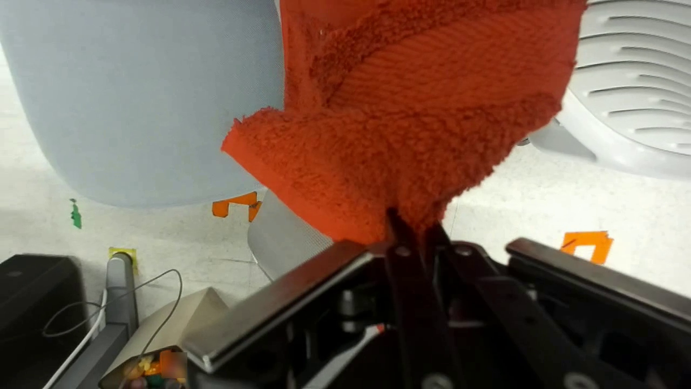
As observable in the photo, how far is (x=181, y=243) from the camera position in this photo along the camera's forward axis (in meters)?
1.24

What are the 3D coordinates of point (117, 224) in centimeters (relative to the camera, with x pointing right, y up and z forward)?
(-70.0, -9.3, 122.6)

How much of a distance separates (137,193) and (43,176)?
0.71 metres

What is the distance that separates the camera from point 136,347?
1.13 meters

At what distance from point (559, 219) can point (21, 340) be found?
59.39 inches

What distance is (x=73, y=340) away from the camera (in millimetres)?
1191

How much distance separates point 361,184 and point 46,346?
1300 millimetres

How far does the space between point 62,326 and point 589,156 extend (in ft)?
4.57

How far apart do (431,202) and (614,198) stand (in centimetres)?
126.5

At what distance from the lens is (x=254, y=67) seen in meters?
0.64

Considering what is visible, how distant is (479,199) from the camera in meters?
1.17

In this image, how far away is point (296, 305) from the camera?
0.318 ft

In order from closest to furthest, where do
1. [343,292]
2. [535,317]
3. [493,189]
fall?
1. [535,317]
2. [343,292]
3. [493,189]

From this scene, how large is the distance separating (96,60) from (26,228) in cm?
90.3

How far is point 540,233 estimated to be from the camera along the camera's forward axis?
121.1cm

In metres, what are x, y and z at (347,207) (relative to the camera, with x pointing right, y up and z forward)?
(0.001, -0.006, 0.173)

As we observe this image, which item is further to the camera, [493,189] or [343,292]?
[493,189]

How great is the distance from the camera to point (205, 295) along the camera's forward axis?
124.3 cm

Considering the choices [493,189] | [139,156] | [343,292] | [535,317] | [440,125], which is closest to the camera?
[535,317]

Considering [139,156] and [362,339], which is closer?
[362,339]

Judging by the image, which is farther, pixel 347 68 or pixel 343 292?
pixel 347 68

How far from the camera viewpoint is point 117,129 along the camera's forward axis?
669mm

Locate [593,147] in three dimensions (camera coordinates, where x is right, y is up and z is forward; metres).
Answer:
(0.348, 0.066, 0.554)
